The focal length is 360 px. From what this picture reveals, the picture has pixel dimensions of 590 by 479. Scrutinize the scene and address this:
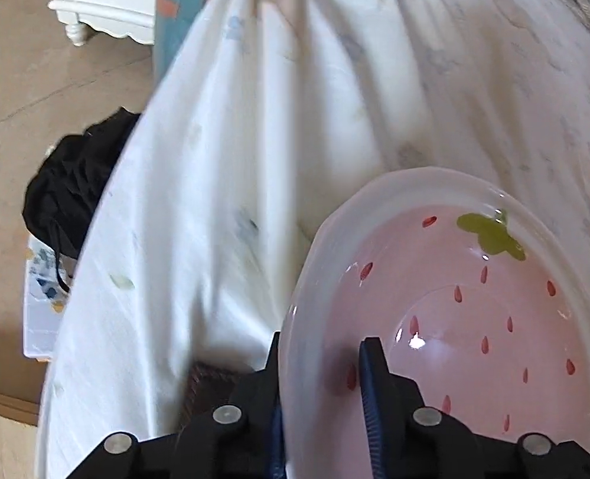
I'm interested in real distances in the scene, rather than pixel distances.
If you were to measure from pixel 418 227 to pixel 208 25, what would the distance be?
0.142 metres

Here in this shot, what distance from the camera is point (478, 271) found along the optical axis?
0.538 feet

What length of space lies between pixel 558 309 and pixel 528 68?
0.227 m

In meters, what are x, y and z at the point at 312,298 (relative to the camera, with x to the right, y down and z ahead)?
(0.006, 0.019, 0.114)

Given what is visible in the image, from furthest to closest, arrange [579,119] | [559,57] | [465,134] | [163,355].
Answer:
[559,57] → [579,119] → [465,134] → [163,355]

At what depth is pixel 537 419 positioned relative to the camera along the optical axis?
142 mm

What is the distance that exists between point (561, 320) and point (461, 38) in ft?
0.695

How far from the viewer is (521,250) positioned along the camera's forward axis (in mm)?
168

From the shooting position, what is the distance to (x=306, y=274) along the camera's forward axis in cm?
11.4

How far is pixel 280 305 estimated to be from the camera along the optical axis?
0.445 ft

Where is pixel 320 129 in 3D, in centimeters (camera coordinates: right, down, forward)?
(1.1, -5.1, 16.2)

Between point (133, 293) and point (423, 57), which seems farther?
point (423, 57)

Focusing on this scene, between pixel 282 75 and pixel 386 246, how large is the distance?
0.090m

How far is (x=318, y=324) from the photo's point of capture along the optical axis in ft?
0.376

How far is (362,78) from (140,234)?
13.4 cm

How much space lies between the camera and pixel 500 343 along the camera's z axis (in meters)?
0.158

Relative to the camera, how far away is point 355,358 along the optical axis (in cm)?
12.4

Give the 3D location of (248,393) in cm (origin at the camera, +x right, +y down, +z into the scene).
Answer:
(-1.3, 4.1, 9.0)

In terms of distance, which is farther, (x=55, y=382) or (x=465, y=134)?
(x=465, y=134)

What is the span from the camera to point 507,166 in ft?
0.689

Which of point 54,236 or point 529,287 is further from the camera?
point 54,236

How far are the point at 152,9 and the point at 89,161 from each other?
0.384m

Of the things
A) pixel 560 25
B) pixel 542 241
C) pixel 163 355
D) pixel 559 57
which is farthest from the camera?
pixel 560 25
